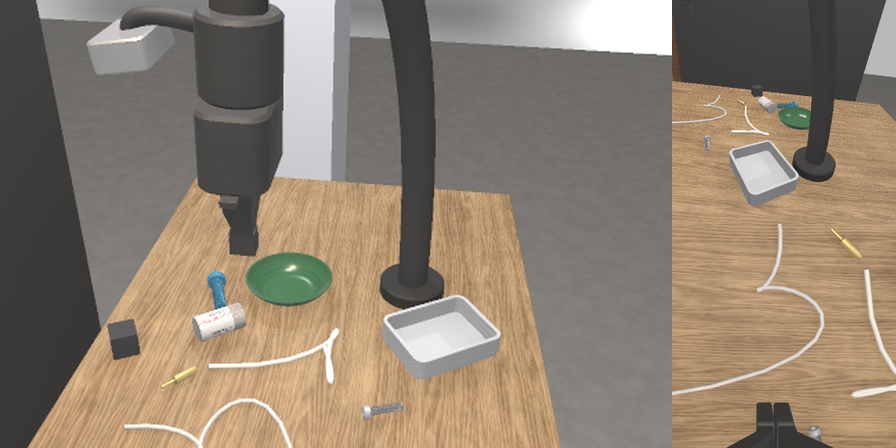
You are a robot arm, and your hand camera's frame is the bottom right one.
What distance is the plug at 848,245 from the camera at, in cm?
The camera is 40.9 centimetres from the plug at 848,245.
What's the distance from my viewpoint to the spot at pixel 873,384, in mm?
The spot at pixel 873,384 sits about 447 millimetres away.
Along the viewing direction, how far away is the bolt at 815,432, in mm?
Looks like 434 millimetres.
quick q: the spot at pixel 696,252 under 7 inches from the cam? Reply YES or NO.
NO
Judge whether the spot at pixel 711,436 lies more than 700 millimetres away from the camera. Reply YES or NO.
NO
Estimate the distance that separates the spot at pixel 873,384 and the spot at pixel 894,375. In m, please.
That's roughly 0.027 metres.
